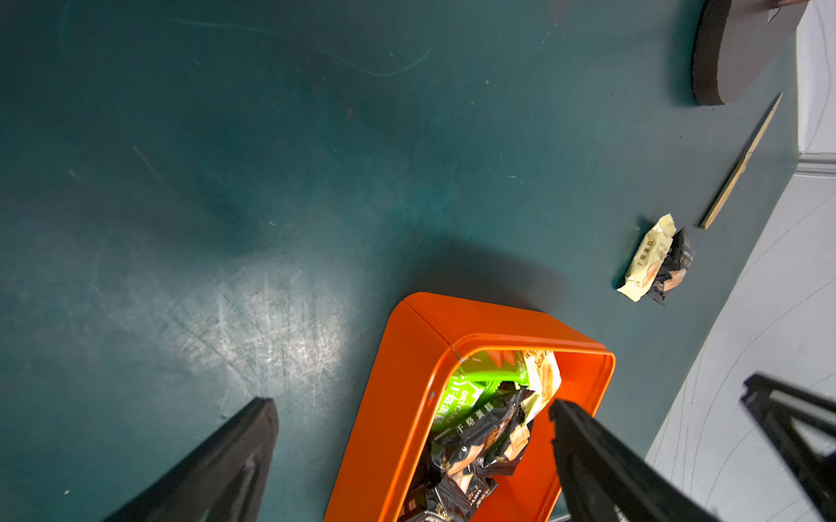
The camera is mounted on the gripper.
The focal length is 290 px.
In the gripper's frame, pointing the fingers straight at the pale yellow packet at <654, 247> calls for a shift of 252 mm to the right and 45 mm down.
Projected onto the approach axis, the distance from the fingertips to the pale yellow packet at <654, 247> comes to 214 mm.
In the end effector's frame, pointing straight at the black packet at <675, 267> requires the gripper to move down.
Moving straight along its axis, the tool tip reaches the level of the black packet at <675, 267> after 233 mm.
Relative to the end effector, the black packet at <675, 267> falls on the right.
